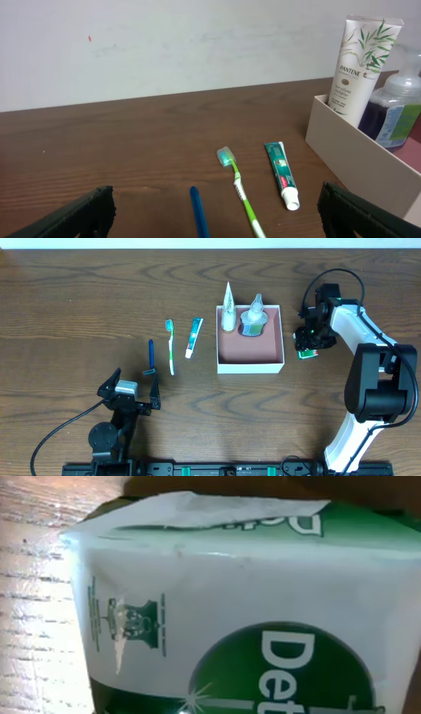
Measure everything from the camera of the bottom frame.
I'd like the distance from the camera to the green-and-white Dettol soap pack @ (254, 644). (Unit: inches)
2.5 in.
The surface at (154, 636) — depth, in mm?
65 mm.
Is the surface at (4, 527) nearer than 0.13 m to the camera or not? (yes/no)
Yes.
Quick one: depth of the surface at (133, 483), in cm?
8.6 cm.
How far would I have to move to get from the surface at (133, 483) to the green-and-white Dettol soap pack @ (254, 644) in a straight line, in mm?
42 mm.
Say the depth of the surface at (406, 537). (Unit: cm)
5.9 cm.
